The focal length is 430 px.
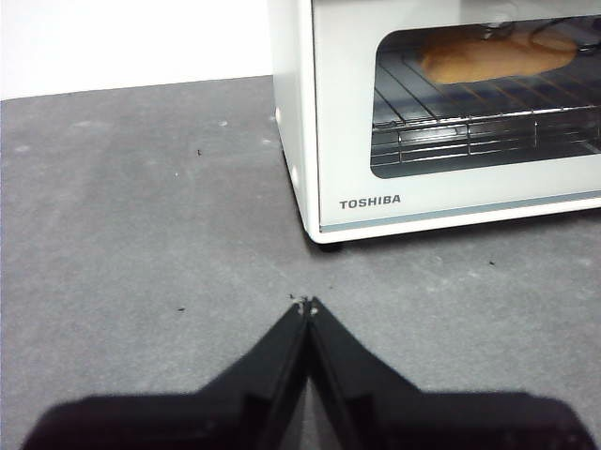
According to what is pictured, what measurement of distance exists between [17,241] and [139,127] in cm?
23.4

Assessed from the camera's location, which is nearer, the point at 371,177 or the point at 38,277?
the point at 371,177

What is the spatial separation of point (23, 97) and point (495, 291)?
0.72 metres

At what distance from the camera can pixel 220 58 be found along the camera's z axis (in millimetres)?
677

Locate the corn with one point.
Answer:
(493, 57)

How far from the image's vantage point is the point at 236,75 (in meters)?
0.70

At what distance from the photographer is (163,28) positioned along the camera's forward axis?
0.64 meters

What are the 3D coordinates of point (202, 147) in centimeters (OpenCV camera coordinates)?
(-12.0, -8.9, 48.6)

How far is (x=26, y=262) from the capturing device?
0.33 metres

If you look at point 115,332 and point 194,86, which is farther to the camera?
point 194,86

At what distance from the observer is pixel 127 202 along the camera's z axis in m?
0.40

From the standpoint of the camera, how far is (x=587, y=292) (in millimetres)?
282

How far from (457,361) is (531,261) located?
0.11 metres

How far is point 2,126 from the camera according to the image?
56.6cm

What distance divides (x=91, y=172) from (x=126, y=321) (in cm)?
23.1

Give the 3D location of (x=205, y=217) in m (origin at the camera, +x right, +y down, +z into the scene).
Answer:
(-0.089, -0.007, 0.370)

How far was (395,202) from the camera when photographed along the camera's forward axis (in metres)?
0.29
